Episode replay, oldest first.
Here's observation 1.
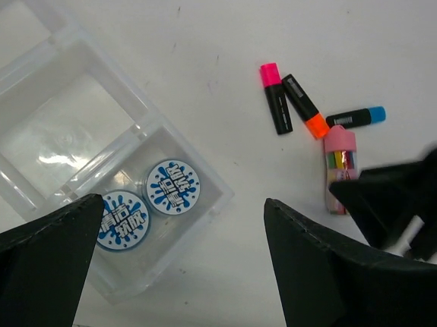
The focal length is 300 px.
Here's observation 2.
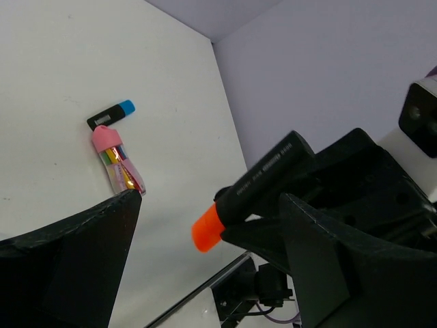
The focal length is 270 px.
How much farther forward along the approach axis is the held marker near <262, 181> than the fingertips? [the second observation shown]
It's 1.5 cm.
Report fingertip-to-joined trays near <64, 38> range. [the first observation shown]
That's about 24.7 cm.
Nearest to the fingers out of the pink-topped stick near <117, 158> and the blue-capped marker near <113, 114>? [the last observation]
closer: the pink-topped stick
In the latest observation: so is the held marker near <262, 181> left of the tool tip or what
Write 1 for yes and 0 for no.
0
